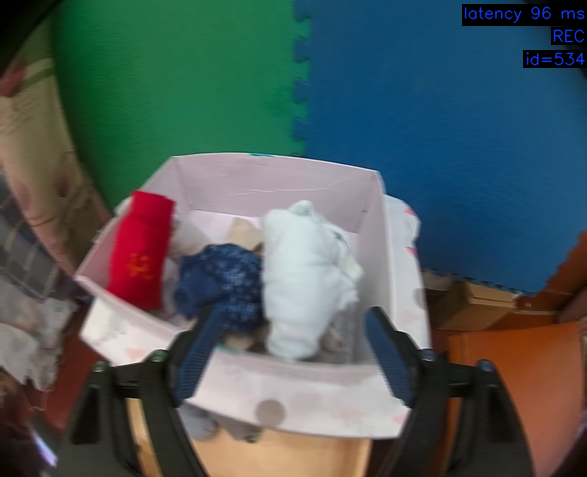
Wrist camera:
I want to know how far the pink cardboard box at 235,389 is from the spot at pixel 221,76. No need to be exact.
45 cm
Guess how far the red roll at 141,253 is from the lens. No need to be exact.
17 cm
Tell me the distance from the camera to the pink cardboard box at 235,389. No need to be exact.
20 cm
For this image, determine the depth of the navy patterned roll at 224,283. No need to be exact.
16 cm
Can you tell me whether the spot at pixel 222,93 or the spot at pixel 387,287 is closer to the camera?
the spot at pixel 387,287
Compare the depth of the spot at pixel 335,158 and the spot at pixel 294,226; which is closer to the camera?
the spot at pixel 294,226
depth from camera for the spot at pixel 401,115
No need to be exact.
28 cm
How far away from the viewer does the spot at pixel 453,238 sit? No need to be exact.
43 cm
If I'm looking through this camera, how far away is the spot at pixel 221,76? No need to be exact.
28 cm
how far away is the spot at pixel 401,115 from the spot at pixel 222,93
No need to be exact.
30 cm
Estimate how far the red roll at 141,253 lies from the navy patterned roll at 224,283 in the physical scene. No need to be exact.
9 cm
